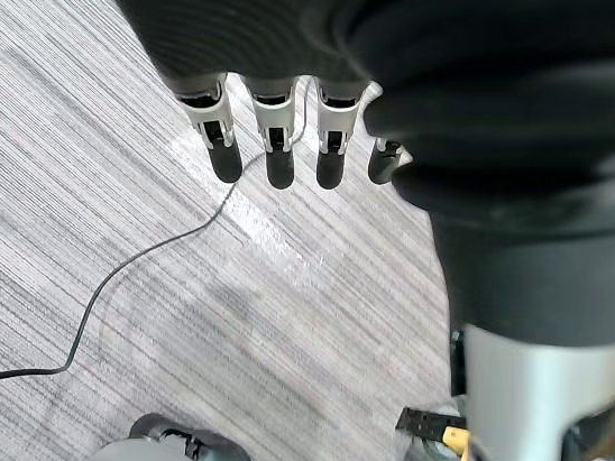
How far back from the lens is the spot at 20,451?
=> About 0.416 meters.
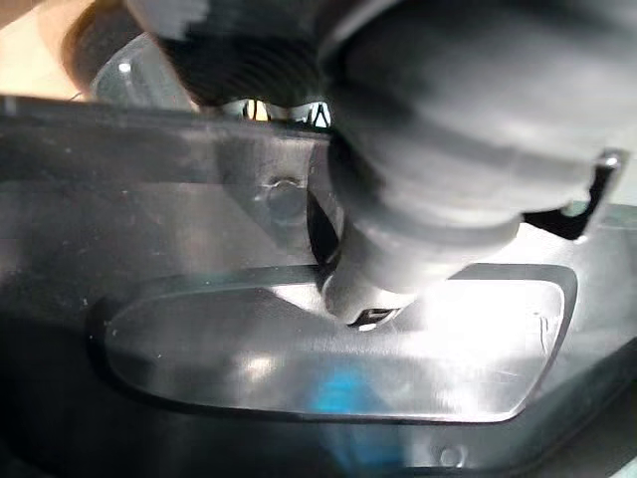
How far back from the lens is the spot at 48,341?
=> About 0.125 meters.
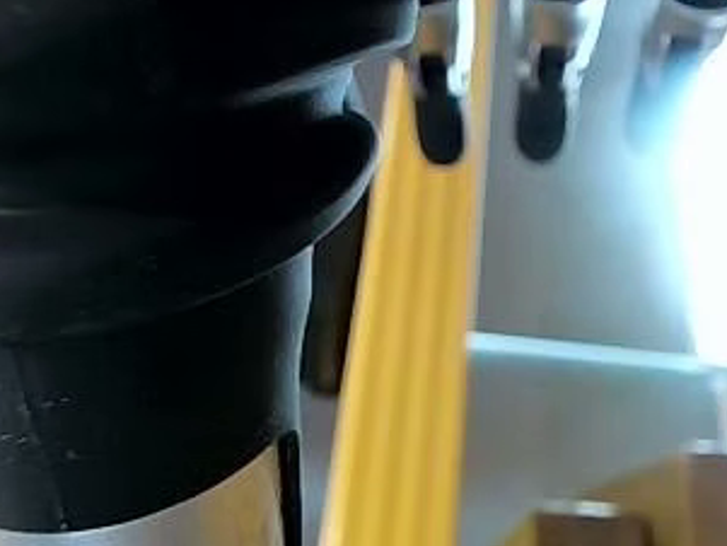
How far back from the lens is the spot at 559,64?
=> About 0.143 meters.
